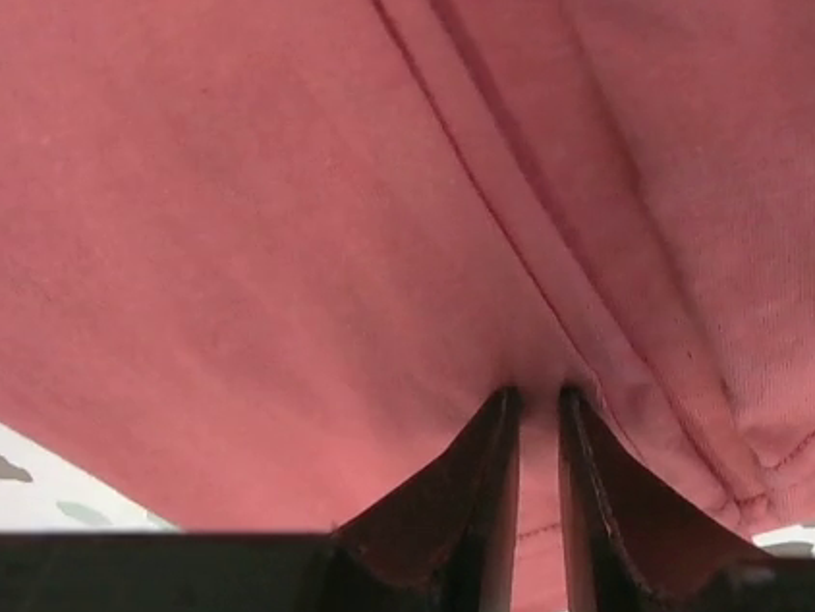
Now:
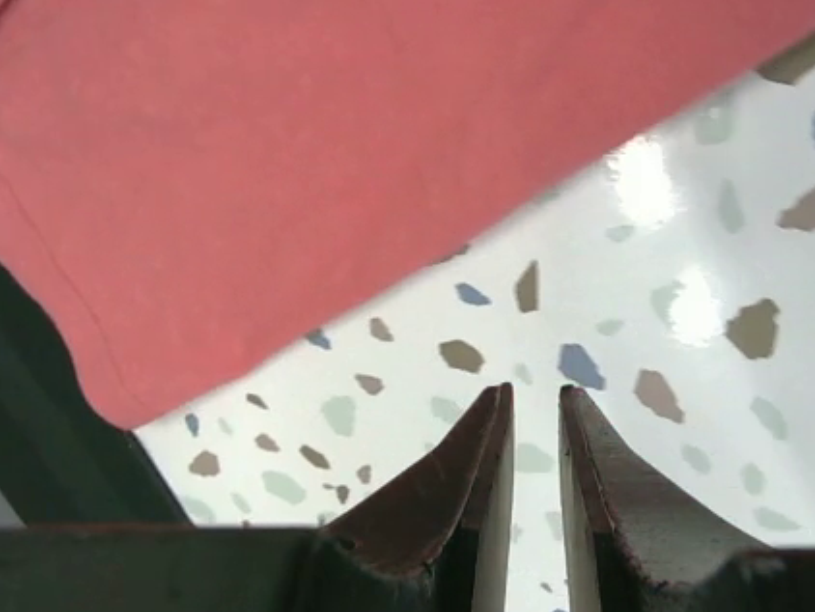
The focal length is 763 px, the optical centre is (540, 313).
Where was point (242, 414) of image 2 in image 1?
out of view
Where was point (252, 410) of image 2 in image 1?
out of view
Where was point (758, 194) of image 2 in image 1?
out of view
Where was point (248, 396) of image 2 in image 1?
out of view
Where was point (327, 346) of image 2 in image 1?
out of view
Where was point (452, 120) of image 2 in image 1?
out of view
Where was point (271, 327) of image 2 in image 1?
out of view
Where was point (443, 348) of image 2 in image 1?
out of view
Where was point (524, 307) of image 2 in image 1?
out of view
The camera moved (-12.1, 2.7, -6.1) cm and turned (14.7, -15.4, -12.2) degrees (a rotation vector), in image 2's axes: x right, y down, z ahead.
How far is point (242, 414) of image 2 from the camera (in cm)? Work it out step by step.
Same point in image 1: out of view, so can't triangulate
Estimated depth ~ 30.9 cm
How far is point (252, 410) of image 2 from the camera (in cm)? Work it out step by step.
Same point in image 1: out of view, so can't triangulate
Estimated depth ~ 30.6 cm
